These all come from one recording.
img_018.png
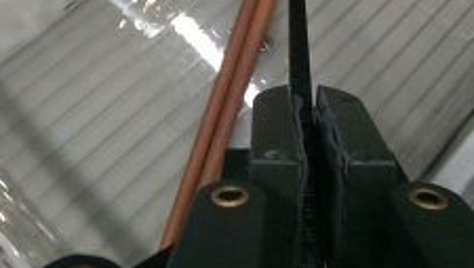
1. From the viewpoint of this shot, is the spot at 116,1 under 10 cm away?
No.
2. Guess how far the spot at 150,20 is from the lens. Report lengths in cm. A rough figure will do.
20 cm.
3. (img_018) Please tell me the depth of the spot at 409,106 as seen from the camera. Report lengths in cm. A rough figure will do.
19 cm.
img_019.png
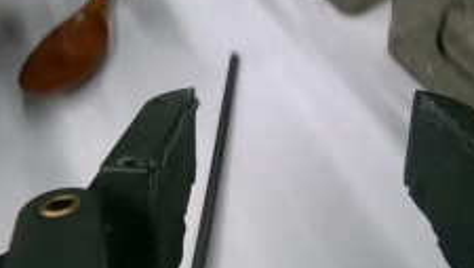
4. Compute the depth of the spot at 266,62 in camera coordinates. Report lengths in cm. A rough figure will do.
24 cm.
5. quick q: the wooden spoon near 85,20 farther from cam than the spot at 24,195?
Yes.
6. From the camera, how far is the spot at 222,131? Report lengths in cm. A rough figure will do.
22 cm.
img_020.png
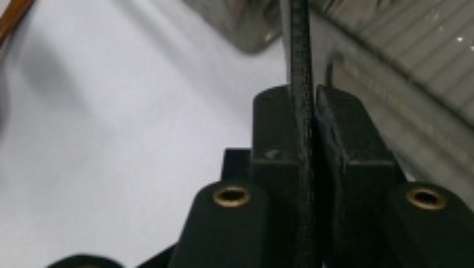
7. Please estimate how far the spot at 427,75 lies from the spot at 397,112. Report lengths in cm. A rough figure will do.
8 cm.
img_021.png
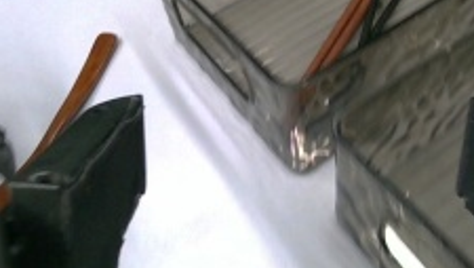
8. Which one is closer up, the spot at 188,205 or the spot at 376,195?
The spot at 376,195.
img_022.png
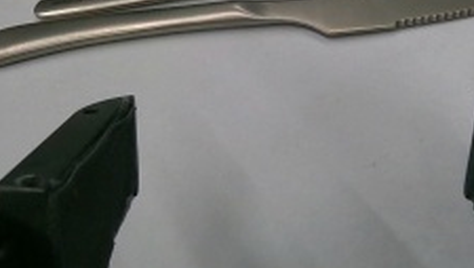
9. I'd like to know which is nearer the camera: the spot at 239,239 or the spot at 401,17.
The spot at 239,239.
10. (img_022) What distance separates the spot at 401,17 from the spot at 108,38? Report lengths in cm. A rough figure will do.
11 cm.
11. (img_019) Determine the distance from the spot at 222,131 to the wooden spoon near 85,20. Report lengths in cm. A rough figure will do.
11 cm.
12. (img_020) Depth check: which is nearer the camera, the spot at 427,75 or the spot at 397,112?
The spot at 397,112.
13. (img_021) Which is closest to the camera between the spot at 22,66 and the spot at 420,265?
The spot at 420,265.
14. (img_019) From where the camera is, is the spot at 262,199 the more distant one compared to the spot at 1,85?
No.
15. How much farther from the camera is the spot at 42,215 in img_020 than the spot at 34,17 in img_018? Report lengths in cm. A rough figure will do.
3 cm.
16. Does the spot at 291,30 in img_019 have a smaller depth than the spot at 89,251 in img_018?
No.
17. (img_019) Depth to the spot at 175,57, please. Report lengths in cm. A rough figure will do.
26 cm.
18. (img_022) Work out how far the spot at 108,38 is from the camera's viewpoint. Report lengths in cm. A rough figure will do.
18 cm.
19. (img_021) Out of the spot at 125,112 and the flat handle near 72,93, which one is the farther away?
The flat handle near 72,93.
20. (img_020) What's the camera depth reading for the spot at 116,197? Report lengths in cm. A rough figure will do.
22 cm.
